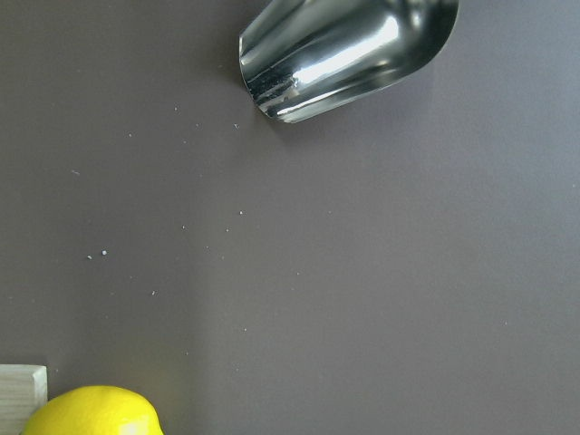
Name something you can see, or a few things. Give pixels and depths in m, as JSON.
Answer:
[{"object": "metal scoop", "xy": [343, 54], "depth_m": 0.282}]

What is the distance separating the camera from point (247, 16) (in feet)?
0.994

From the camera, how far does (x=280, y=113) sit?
294 mm

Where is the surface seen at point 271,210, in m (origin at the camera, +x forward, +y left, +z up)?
(0.312, 0.015, 0.004)

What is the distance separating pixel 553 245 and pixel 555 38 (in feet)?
0.516

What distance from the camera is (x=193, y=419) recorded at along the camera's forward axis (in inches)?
12.56

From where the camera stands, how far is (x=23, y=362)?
30.9 cm

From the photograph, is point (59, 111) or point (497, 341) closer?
point (59, 111)

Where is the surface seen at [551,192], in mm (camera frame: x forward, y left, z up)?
(322, -200, 18)

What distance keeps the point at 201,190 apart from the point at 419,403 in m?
0.235

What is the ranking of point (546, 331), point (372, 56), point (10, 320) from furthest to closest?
point (546, 331) > point (10, 320) > point (372, 56)

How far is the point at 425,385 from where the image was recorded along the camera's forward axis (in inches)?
12.84

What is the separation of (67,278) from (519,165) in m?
0.349

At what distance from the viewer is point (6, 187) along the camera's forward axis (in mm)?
302

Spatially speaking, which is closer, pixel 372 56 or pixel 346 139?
pixel 372 56

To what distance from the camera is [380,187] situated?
12.39 inches

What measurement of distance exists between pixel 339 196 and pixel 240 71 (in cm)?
11.7

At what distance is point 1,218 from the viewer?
0.993ft
